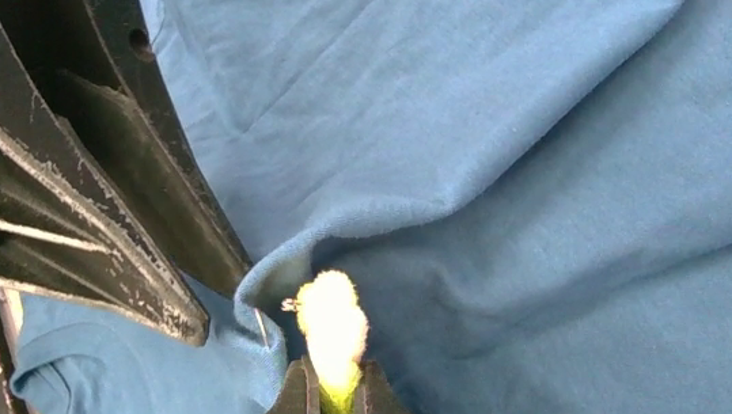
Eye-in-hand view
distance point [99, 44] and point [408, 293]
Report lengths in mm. That's roughly 125 millimeters.
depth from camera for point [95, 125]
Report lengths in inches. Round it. I'd estimate 7 inches.
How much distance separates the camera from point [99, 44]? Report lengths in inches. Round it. I'd estimate 6 inches.
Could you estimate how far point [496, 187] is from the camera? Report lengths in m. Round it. Close to 0.21 meters.
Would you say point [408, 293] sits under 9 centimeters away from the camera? No.
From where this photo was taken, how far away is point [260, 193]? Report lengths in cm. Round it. Roughly 26 centimeters from the viewpoint.
